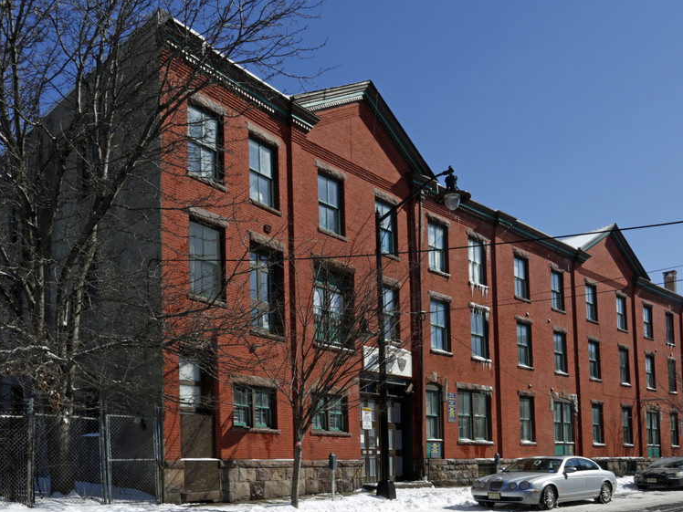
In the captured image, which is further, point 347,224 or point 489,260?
point 489,260

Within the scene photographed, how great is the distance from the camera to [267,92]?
2386 cm

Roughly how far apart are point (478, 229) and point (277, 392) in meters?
13.6

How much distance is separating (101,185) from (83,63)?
2.61 metres

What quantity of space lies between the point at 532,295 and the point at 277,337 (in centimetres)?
1680

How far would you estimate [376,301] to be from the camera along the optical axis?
880 inches

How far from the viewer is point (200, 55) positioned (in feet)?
58.5

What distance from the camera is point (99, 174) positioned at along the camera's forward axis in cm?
1951

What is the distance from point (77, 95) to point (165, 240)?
4191mm

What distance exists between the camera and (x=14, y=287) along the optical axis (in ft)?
61.7

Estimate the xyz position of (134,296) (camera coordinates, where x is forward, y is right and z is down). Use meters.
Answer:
(19.28, -4.73, 0.92)

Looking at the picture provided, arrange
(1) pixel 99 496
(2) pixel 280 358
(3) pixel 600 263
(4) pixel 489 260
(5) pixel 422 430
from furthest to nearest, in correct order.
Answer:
1. (3) pixel 600 263
2. (4) pixel 489 260
3. (5) pixel 422 430
4. (2) pixel 280 358
5. (1) pixel 99 496

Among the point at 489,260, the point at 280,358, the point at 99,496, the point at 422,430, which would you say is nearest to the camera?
the point at 99,496

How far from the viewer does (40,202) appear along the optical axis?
1836cm

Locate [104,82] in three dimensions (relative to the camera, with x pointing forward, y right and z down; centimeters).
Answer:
(1796, -506, -371)

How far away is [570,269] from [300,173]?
1946 centimetres

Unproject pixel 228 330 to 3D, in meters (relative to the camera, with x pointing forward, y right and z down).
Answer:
(19.16, -2.55, 1.69)

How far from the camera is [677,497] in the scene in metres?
26.8

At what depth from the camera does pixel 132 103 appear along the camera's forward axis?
19.9 metres

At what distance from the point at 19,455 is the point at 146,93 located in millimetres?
8589

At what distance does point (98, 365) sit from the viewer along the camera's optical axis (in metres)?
20.5

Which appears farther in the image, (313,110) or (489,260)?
(489,260)
